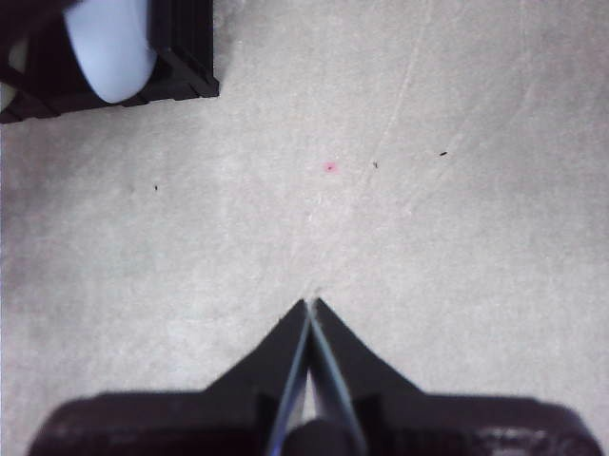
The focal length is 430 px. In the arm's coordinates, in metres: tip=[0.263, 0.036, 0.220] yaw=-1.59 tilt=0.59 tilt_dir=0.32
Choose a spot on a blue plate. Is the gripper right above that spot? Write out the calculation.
Blue plate: pixel (109, 48)
Going straight down, the gripper lands at: (368, 308)
Gap right in the image ≈ -0.145 m
Gap up in the image ≈ 0.156 m
Image right, in the arm's axes = (cos(yaw), sin(yaw)) = (cos(-1.59), sin(-1.59)) = (-0.019, -1.000)
Image up, in the arm's axes = (-sin(yaw), cos(yaw)) = (1.000, -0.019)
Move = gap right × image right + gap up × image up = -0.145 × (-0.019, -1.000) + 0.156 × (1.000, -0.019) = (0.159, 0.142) m
New position = tip + move = (0.263, 0.036) + (0.159, 0.142) = (0.422, 0.178) m
Distance to move = √(0.159² + 0.142²) = 0.213 m
Lined up (within 0.02 m)? 0.213 ≥ 0.02, so no
